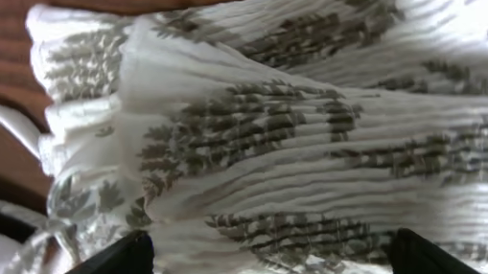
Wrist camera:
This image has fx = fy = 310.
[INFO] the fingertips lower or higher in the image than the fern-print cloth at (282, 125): Lower
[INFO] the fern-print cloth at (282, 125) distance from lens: 0.098 m
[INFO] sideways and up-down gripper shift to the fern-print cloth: Right: 0.006 m, up: 0.032 m
